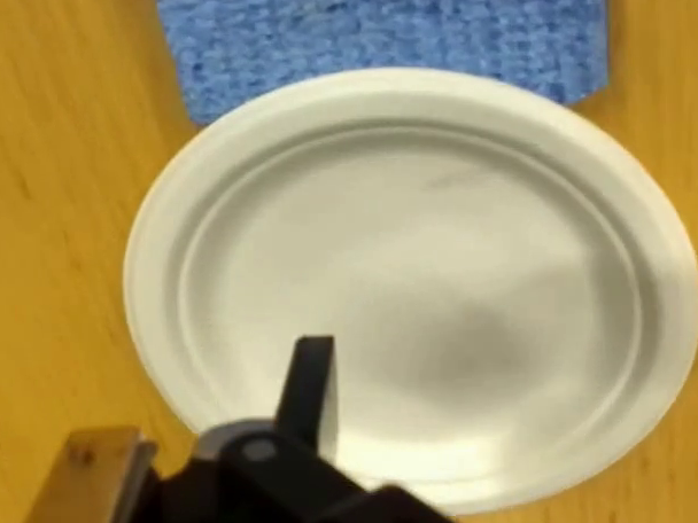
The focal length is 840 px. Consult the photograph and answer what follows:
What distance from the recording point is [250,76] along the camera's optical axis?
0.736 feet

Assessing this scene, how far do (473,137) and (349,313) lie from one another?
0.08 meters

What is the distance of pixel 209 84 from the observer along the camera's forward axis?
8.90 inches

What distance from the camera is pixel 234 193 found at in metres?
0.25

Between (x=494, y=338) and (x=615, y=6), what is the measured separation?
109 millimetres

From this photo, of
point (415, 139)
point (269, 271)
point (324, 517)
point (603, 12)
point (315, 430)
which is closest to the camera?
point (324, 517)

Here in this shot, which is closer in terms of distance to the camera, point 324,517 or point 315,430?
point 324,517

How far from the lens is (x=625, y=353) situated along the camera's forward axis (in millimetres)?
256

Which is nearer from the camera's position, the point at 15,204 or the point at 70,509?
the point at 70,509

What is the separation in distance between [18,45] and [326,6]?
0.310ft

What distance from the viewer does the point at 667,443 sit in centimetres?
28.1

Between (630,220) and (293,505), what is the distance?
15.8cm

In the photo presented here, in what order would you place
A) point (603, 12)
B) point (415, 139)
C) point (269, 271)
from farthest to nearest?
point (269, 271) → point (415, 139) → point (603, 12)

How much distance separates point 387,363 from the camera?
28.1 centimetres

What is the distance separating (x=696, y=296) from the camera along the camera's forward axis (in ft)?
0.78

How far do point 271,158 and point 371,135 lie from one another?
0.03 m

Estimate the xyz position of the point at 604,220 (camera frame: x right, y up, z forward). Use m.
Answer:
(0.072, 0.012, 0.234)

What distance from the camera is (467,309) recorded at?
10.40 inches

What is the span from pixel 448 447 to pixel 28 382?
0.15 metres

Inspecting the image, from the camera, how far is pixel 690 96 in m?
0.22

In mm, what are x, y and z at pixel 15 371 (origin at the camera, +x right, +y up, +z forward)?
(-120, -40, 316)

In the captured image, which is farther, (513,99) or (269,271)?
(269,271)

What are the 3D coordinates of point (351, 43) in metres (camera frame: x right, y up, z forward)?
(0.001, 0.056, 0.218)
